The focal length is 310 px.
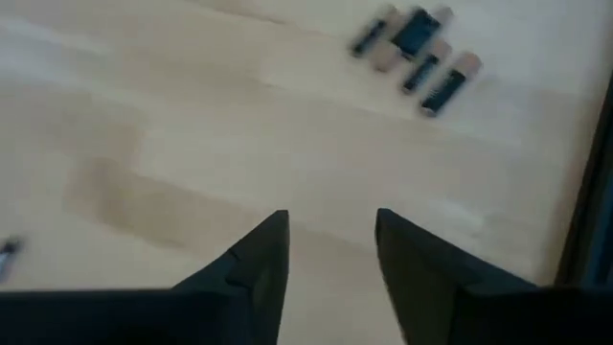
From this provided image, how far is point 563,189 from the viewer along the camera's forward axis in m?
0.201

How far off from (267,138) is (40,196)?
193 mm

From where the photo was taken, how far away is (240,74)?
0.236 m

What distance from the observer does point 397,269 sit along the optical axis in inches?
3.45

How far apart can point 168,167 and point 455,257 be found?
0.218 metres

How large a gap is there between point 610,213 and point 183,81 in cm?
29.9

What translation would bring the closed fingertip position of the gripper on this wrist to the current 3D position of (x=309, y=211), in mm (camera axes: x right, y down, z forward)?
(-7, 10, 112)

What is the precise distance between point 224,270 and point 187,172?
18.8cm

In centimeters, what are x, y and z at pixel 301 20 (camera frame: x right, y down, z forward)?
(-0.3, -11.3, 23.3)

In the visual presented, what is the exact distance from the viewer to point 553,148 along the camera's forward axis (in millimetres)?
204

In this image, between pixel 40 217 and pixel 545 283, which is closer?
pixel 545 283

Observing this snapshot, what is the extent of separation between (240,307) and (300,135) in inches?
7.16

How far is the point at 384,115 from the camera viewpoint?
0.220 m

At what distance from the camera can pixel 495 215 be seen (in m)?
0.206

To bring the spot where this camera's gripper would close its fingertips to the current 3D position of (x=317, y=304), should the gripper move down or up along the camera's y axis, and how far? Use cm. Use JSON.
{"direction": "down", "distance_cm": 7.4}

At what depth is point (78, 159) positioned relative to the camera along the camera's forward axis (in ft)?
0.815

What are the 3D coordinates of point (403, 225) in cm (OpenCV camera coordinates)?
(2.9, 1.6, 9.2)

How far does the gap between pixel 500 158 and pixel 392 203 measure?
0.256 feet

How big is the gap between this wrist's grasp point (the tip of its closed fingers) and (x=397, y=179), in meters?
0.120

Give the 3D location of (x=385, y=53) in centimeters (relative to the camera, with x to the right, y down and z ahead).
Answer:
(5.6, -8.2, 21.5)

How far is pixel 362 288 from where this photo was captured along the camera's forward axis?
0.213 meters

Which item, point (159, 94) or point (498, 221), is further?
point (159, 94)

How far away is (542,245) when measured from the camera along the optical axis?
0.200m

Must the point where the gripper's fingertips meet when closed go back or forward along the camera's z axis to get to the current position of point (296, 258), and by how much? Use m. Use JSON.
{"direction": "forward", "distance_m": 0.111}

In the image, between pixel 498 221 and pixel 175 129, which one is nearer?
pixel 498 221
